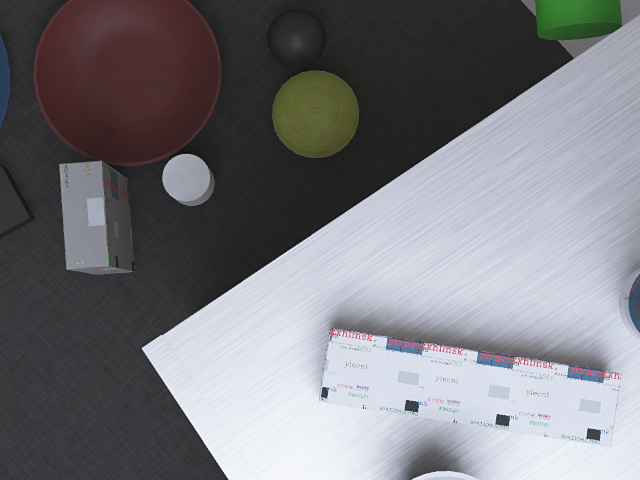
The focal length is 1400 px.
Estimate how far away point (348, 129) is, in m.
1.30
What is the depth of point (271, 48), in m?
1.32
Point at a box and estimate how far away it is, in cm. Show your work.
Location: (470, 387)
Edge pixels: (324, 364), (615, 410)
Apparent size = √((615 − 324)² + (410 − 364)²) = 295 px
Physical size ≈ 18.7 cm
Depth = focal length × physical size ÷ apparent size = 1400 × 18.7 ÷ 295 = 88.7 cm
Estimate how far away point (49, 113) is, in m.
1.33
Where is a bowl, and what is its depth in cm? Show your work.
Location: (127, 77)
Edge pixels: (34, 83), (220, 83)
Apparent size = 220 − 34 = 186 px
Physical size ≈ 17.7 cm
Depth = focal length × physical size ÷ apparent size = 1400 × 17.7 ÷ 186 = 133.2 cm
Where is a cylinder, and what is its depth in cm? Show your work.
Location: (188, 179)
Edge pixels: (172, 196), (204, 164)
Apparent size = √((204 − 172)² + (196 − 164)²) = 45 px
Physical size ≈ 4.3 cm
Depth = focal length × physical size ÷ apparent size = 1400 × 4.3 ÷ 45 = 133.8 cm
